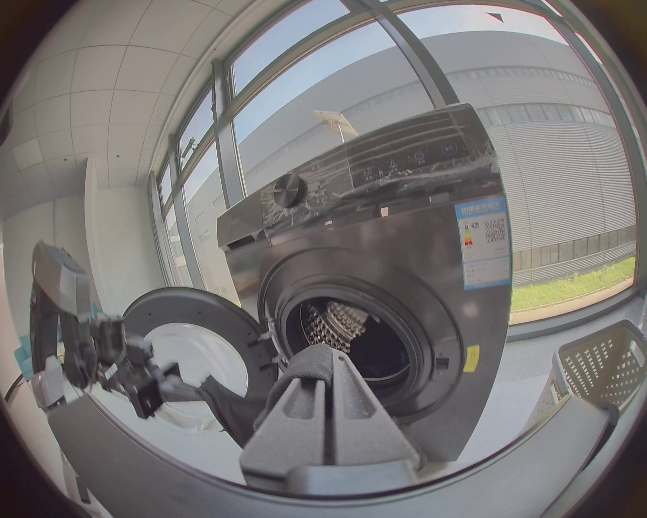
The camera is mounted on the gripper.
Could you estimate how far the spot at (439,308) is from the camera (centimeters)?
That's 21.0 cm.

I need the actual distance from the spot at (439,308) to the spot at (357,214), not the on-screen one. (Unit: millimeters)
Approximately 174 mm.

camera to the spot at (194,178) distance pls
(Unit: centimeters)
Its depth is about 182.7 cm.

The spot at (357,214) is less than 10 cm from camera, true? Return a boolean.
False

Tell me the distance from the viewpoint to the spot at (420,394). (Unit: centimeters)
That's 25.4 cm.

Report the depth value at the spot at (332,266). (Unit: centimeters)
About 28.5 cm from the camera.

